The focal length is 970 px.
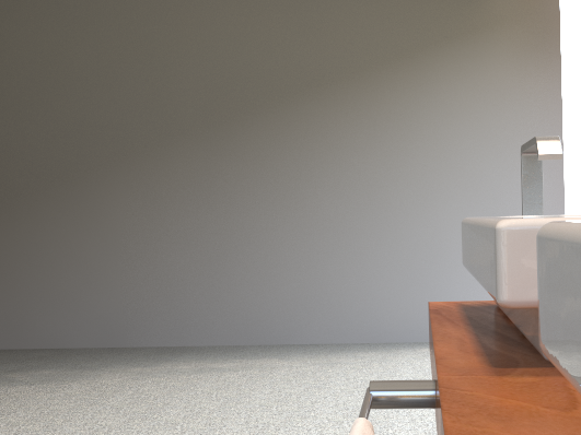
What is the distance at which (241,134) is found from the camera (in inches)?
263

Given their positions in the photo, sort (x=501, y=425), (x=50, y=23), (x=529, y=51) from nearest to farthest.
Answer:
(x=501, y=425)
(x=529, y=51)
(x=50, y=23)

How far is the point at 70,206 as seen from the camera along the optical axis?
269 inches

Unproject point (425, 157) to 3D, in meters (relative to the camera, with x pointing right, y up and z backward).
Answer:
(0.91, 0.40, -6.52)

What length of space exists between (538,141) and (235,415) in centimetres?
294

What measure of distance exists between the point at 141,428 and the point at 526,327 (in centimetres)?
319

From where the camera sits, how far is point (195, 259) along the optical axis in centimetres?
673

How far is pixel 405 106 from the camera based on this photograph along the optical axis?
6.54 metres

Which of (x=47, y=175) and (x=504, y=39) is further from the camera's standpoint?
(x=47, y=175)

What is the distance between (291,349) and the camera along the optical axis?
6406 mm

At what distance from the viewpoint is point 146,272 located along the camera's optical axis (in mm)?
6775

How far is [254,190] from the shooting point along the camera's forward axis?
6677 millimetres

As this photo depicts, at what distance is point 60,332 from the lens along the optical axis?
6856 millimetres

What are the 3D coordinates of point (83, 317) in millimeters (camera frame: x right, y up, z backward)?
(-1437, -698, -6836)

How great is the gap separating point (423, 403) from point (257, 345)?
565 centimetres

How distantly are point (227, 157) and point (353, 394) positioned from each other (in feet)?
8.14

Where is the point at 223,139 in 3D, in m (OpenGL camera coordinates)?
(-0.46, 0.54, -6.70)

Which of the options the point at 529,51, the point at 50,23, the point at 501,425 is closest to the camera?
the point at 501,425

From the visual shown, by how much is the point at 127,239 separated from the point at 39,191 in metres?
0.71

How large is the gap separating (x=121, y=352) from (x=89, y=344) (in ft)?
1.33

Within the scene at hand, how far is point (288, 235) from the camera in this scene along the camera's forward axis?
6.65 meters

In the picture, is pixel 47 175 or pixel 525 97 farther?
pixel 47 175
